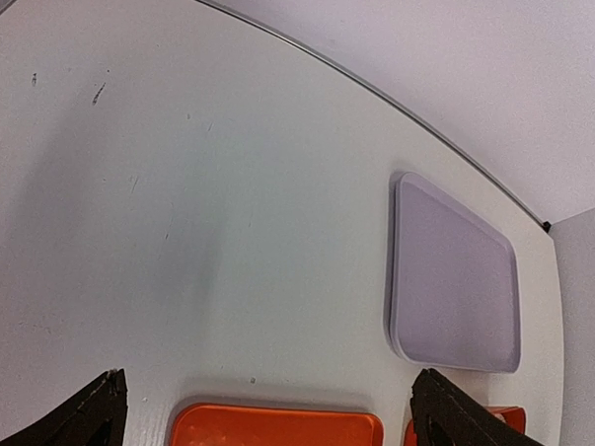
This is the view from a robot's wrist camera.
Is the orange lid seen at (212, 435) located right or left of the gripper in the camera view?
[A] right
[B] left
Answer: [B]
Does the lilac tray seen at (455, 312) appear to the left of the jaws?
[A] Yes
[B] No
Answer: [B]
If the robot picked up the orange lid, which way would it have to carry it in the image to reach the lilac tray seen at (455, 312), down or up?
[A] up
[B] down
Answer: [A]
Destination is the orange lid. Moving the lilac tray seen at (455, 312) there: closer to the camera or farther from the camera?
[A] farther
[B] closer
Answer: [B]
